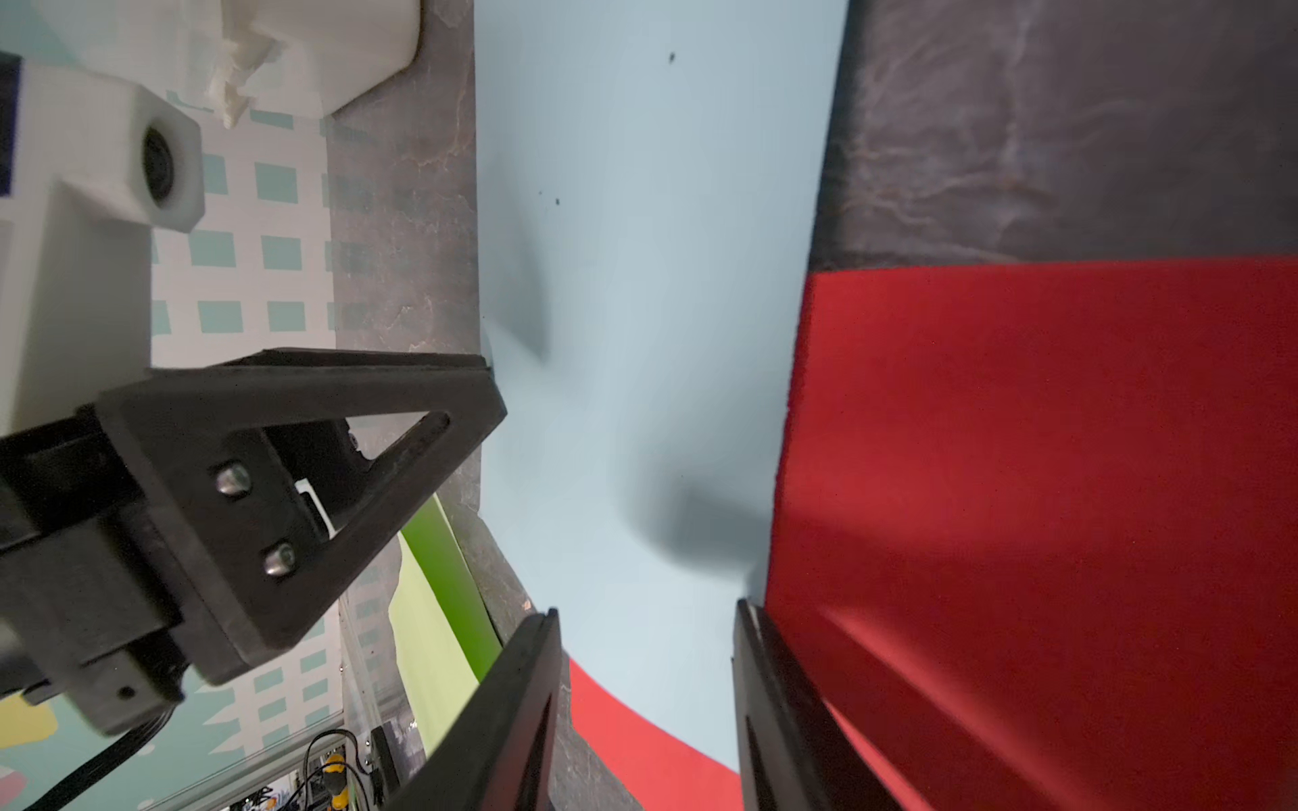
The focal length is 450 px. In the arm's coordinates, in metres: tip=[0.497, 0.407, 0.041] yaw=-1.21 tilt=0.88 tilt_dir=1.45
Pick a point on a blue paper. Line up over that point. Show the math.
Blue paper: at (633, 281)
Going straight down, the gripper lands at: (709, 609)
Gap right in the picture ~ -0.022 m
Gap up in the picture ~ 0.075 m
Picture right, in the arm's axes = (cos(yaw), sin(yaw)) = (cos(-1.21), sin(-1.21)) = (0.353, -0.936)
Picture up, in the arm's axes = (-sin(yaw), cos(yaw)) = (0.936, 0.353)
Move = gap right * picture right + gap up * picture up = -0.022 * (0.353, -0.936) + 0.075 * (0.936, 0.353) = (0.062, 0.047) m
Goal = tip + move = (0.497, 0.407) + (0.062, 0.047) = (0.559, 0.454) m
Length of the move = sqrt(0.062**2 + 0.047**2) = 0.078 m
Lined up already (within 0.02 m)? 0.078 >= 0.02, so no
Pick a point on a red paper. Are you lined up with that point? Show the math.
Red paper: at (1018, 457)
Going straight down, the gripper lands at: (709, 609)
Gap right in the picture ~ 0.056 m
Gap up in the picture ~ 0.045 m
Picture right, in the arm's axes = (cos(yaw), sin(yaw)) = (cos(-1.21), sin(-1.21)) = (0.353, -0.936)
Picture up, in the arm's axes = (-sin(yaw), cos(yaw)) = (0.936, 0.353)
Move = gap right * picture right + gap up * picture up = 0.056 * (0.353, -0.936) + 0.045 * (0.936, 0.353) = (0.062, -0.037) m
Goal = tip + move = (0.497, 0.407) + (0.062, -0.037) = (0.559, 0.370) m
Length of the move = sqrt(0.062**2 + (-0.037)**2) = 0.072 m
Lined up (within 0.02 m)? 0.072 >= 0.02, so no
